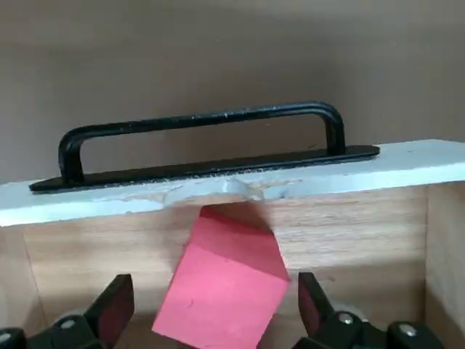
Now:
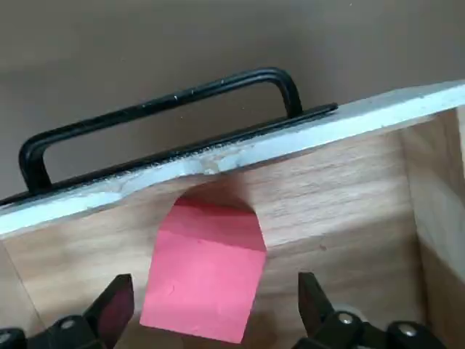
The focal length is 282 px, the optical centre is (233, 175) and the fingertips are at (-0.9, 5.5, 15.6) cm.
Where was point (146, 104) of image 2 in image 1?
[195, 116]
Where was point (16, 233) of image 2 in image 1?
[48, 224]
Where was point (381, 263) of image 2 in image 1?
[386, 303]
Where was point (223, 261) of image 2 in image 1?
[246, 285]
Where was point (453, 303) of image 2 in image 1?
out of view
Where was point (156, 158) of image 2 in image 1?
[196, 171]
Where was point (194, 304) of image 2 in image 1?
[210, 321]
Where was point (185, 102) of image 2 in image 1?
[234, 120]
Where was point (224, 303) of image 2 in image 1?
[240, 323]
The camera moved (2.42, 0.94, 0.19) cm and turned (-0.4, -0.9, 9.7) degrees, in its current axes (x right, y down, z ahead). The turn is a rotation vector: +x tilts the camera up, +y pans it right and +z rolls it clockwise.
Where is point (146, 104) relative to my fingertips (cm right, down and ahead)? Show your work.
Match in image 1: (195, 116)
Lens distortion: small
Without the rotation = (195, 116) rotated by (0.4, 0.9, -9.7) degrees = (190, 121)
Shift in x = 190 - 146 = 44 px
Pixels from centre = 190 - 233 = -43 px
Depth = (focal length * move right - pixels from centre * move ahead) / shift = (282 * 2.42 - (-43) * 0.19) / 44 = (682.44 - (-8.17)) / 44 = 690.61 / 44 = 15.7 cm
Right of the camera = (x - centre x) * depth / focal length = (146 - 233) * 15.7 / 282 = -4.8 cm
Down from the camera = (y - centre y) * depth / focal length = (104 - 175) * 15.7 / 282 = -4.0 cm
Offset = (right, down, depth) - fingertips = (-4.8, -4.0, 15.7) - (-0.9, 5.5, 15.6) = (-3.9, -9.5, 0.1) cm
If I closed now, would that point be between the fingertips? no
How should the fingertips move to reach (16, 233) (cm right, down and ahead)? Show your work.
Match in image 1: (48, 224)
Lens distortion: small
Without the rotation = (48, 224) rotated by (0.4, 0.9, -9.7) degrees = (65, 251)
Shift in x = 65 - 16 = 49 px
Pixels from centre = 65 - 233 = -168 px
Depth = (focal length * move right - pixels from centre * move ahead) / shift = (282 * 2.42 - (-168) * 0.19) / 49 = (682.44 - (-31.92)) / 49 = 714.36 / 49 = 14.6 cm
Right of the camera ~ -11.4 cm
Down from the camera ~ 3.0 cm
Offset = (right, down, depth) - fingertips = (-11.4, 3.0, 14.6) - (-0.9, 5.5, 15.6) = (-10.5, -2.5, -1.0) cm
If I closed now, would that point be between the fingertips? no
